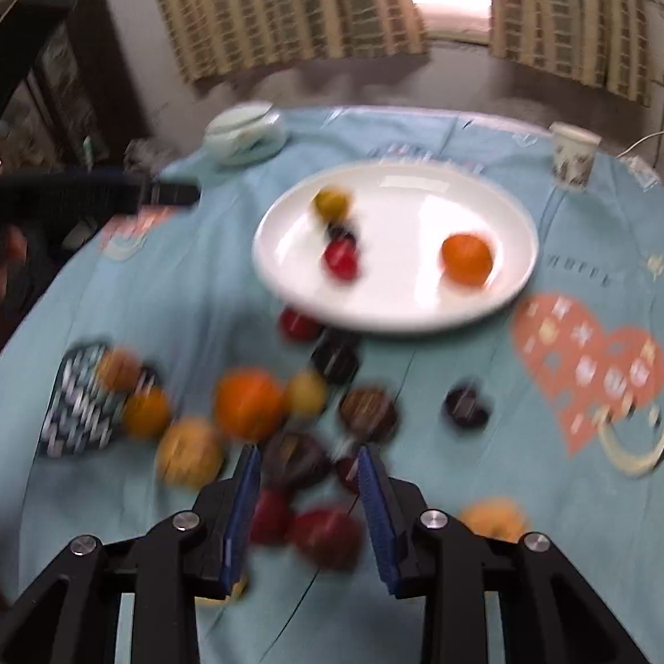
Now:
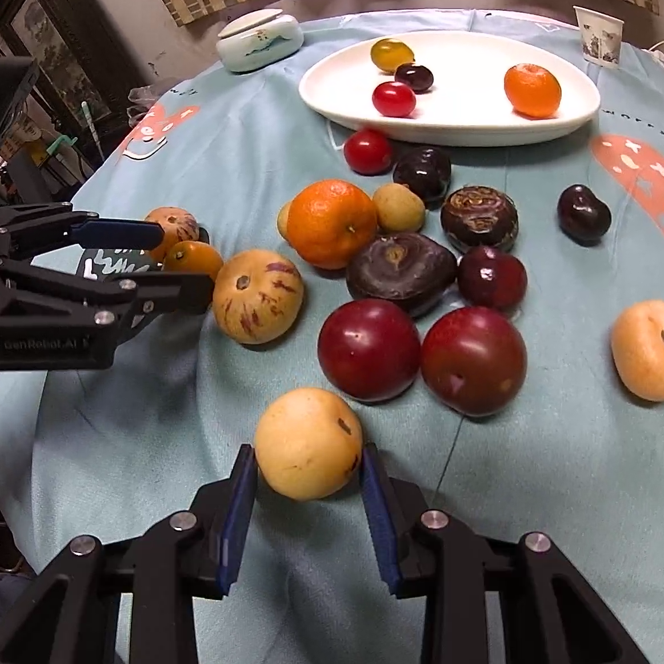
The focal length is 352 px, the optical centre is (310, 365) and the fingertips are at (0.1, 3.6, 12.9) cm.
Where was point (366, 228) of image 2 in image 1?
[273, 419]
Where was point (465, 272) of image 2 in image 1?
[339, 468]
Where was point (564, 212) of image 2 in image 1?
[447, 408]
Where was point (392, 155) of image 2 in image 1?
[317, 330]
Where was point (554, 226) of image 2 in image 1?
[437, 417]
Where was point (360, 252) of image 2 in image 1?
[266, 437]
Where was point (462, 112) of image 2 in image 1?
[386, 291]
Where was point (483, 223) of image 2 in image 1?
[363, 428]
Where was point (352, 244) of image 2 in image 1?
[260, 431]
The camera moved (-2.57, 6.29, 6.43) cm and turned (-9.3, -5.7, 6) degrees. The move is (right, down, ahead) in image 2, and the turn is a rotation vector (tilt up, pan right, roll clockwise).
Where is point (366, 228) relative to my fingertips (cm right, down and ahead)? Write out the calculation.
Match in image 1: (273, 419)
Lens distortion: small
Corrected for the turn = (273, 419) rotated by (9.3, 5.7, -6) degrees = (311, 363)
Shift in y = 363 − 228 = 135 px
Pixels from centre = 363 − 365 = -2 px
Depth = (focal length × move down − pixels from centre × move ahead) ÷ shift = (352 × 6.29 − (-2) × 6.43) ÷ 135 = (2214.08 − (-12.86)) ÷ 135 = 2226.94 ÷ 135 = 16.5 cm
Right of the camera ≈ 2.8 cm
Down from the camera ≈ -6.8 cm
Offset = (right, down, depth) − fingertips = (2.8, -6.8, 16.5) − (0.1, 3.6, 12.9) = (2.7, -10.4, 3.6) cm
Between the fingers? no
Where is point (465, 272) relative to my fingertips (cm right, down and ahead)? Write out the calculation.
Match in image 1: (339, 468)
Lens distortion: too large to triangulate
Depth ≈ 13.3 cm
Right of the camera ≈ 6.5 cm
Down from the camera ≈ -3.9 cm
Offset = (right, down, depth) − fingertips = (6.5, -3.9, 13.3) − (0.1, 3.6, 12.9) = (6.4, -7.5, 0.4) cm
Between the fingers? no
